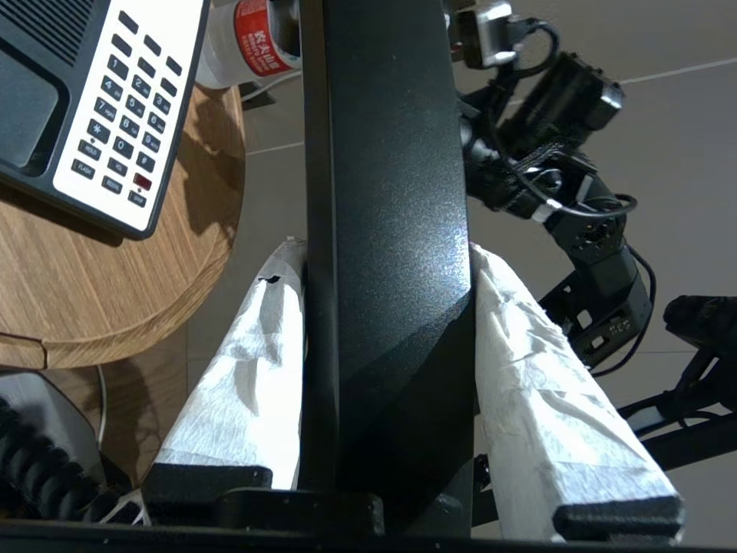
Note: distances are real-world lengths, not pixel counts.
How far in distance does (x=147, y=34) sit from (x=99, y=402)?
882 mm

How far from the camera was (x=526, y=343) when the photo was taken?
8.3 centimetres

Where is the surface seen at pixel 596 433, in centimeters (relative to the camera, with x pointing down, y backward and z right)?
(2.1, -6.8, 3.1)

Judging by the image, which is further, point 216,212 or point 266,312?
point 216,212

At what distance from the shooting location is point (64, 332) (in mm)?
309

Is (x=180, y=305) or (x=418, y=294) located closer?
(x=418, y=294)

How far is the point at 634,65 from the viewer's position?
0.931 m

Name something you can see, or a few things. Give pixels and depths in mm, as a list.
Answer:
- phone handset (384, 231): 97 mm

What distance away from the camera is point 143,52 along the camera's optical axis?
0.333m

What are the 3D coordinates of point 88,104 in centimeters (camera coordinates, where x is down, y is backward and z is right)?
(-10.4, -29.4, -17.0)

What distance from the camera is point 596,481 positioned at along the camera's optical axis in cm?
6.2

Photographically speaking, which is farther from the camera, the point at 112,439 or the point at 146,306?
the point at 112,439

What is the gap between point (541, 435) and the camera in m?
0.068

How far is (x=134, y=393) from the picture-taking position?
108.3cm

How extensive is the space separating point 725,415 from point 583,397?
24.5 cm

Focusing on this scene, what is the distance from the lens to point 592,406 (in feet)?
0.234

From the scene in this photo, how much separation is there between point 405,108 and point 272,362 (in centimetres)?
5.8

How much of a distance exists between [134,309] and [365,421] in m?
0.326
